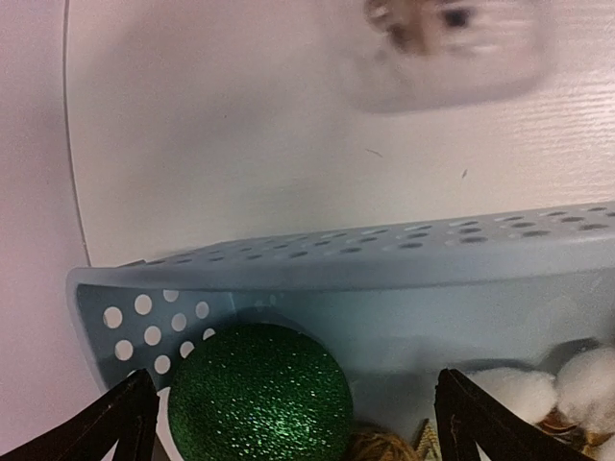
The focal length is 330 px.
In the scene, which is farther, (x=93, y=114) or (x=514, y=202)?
(x=93, y=114)

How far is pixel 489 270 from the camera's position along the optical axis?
0.039 metres

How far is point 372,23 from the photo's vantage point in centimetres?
11.3

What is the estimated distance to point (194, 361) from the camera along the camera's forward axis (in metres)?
0.114

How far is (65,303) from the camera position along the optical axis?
26.3 cm

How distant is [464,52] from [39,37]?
0.401 meters

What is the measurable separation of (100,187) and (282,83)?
0.581 ft

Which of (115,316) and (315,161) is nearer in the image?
(115,316)

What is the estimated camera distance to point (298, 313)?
0.502 feet

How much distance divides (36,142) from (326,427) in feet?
1.138

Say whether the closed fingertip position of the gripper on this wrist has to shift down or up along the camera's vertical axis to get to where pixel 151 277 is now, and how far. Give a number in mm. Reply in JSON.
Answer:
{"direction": "up", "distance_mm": 40}

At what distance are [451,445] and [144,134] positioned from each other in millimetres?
221

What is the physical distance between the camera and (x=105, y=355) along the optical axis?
0.107 m

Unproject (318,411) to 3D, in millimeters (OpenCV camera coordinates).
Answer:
(7, 67, 104)

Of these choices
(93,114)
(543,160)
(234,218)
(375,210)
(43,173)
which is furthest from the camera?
(43,173)

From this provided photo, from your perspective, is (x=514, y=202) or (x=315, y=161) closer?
(x=514, y=202)

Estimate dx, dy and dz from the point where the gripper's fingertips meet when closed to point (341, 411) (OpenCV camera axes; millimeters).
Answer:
(17, 19, 18)

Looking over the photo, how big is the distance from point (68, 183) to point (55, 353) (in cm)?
17.3

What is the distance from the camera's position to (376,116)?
12.1 centimetres

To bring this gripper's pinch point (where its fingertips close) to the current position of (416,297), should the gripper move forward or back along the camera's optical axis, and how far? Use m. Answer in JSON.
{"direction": "forward", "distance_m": 0.030}

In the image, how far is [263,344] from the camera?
116 millimetres

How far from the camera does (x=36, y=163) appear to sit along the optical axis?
0.249 metres

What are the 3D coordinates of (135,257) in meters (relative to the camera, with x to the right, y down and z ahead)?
(-0.117, 0.024, 0.216)

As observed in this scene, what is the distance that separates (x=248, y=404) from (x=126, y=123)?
7.52 inches

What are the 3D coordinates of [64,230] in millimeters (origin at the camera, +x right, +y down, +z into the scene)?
(-236, 5, 273)

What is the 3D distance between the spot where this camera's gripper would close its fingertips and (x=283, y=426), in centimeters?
1.8

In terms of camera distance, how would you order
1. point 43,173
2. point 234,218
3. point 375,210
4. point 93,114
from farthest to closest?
point 43,173, point 93,114, point 234,218, point 375,210
